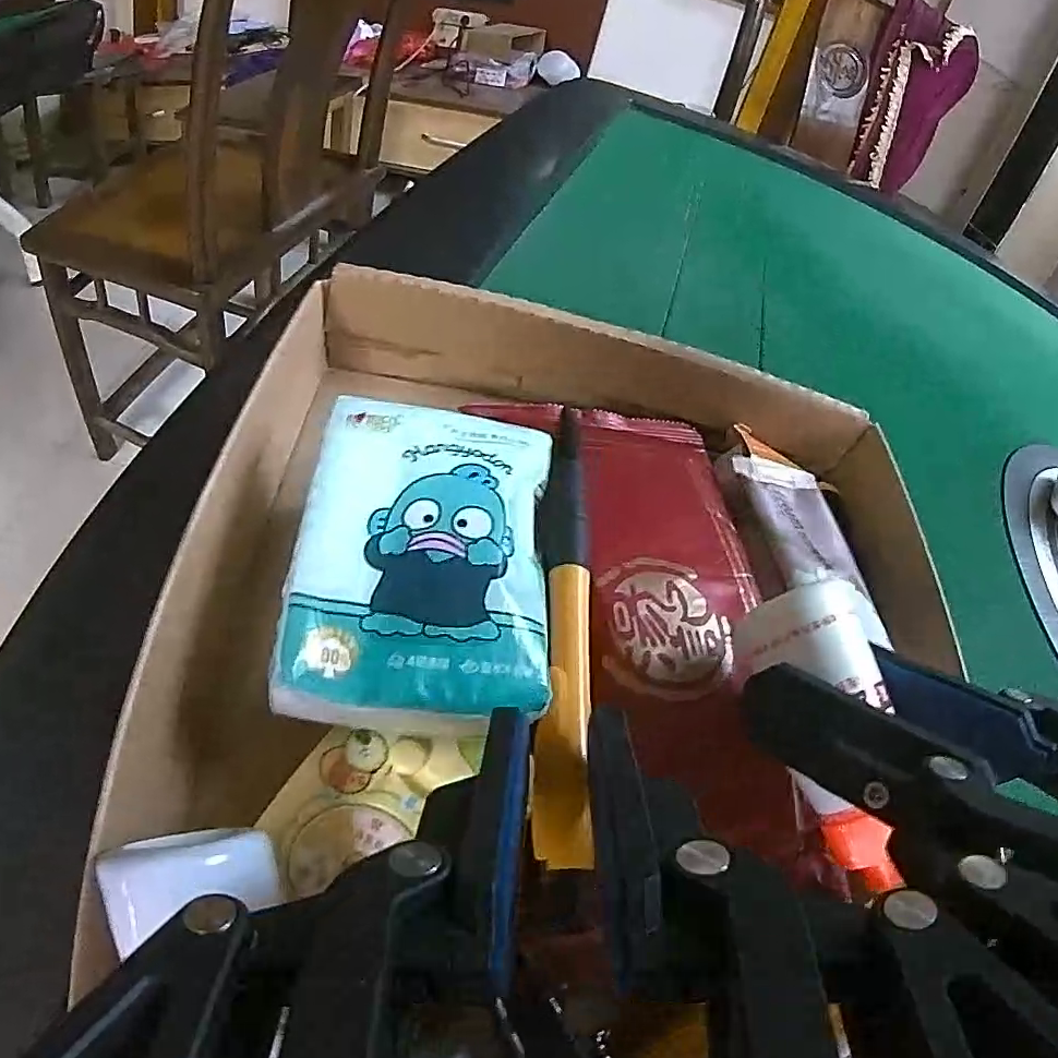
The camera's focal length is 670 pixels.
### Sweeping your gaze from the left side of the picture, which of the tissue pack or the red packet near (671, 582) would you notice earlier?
the tissue pack

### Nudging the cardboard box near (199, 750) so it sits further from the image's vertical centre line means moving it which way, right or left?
left

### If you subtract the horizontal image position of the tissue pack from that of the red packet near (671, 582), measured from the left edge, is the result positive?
yes

